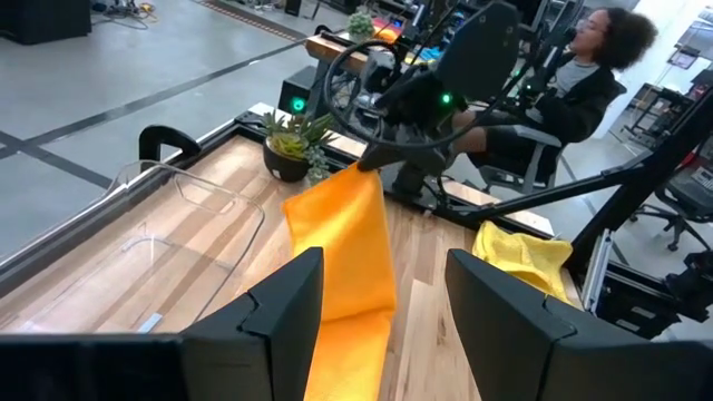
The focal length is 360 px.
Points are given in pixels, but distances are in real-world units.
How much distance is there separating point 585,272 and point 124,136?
2.276 m

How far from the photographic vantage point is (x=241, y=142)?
0.717 metres

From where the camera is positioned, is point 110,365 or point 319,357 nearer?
point 110,365

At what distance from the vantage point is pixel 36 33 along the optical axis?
2.513 metres

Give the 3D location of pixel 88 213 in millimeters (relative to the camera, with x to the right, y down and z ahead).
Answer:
(-333, 12, 441)

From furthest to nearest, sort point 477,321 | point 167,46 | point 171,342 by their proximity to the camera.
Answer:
point 167,46 → point 477,321 → point 171,342

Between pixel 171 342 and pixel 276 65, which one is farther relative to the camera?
pixel 276 65

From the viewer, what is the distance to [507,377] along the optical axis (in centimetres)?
7.2

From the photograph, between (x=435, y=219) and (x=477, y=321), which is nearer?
(x=477, y=321)

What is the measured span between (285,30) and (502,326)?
17.421ft

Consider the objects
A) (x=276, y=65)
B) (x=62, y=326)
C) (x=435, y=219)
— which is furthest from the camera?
(x=276, y=65)

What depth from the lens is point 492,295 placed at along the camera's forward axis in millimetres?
76

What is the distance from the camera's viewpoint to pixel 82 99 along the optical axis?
2.189 metres

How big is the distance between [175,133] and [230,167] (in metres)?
0.102

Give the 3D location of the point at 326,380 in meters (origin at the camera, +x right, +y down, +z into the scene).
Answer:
(-0.034, 0.191, 0.388)

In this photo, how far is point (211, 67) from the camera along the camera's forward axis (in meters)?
3.178

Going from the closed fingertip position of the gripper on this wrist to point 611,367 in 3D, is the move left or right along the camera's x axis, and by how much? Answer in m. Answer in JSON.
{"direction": "right", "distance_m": 0.023}

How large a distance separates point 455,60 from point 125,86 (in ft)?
9.187

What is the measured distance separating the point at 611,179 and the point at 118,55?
3385 millimetres

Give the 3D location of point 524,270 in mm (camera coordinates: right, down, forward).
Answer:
(278, 112, 604)

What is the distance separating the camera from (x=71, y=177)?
165.2 cm

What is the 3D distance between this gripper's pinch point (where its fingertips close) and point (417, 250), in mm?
525

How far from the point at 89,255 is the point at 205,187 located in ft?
0.636

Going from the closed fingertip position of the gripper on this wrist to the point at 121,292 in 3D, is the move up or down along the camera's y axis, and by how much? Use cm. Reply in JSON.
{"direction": "down", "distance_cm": 7.9}

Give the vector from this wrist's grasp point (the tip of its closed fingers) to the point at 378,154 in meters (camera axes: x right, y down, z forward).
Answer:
(0.010, -0.071, 0.273)

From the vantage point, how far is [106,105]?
221.7 centimetres

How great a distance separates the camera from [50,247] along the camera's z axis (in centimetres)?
39.4
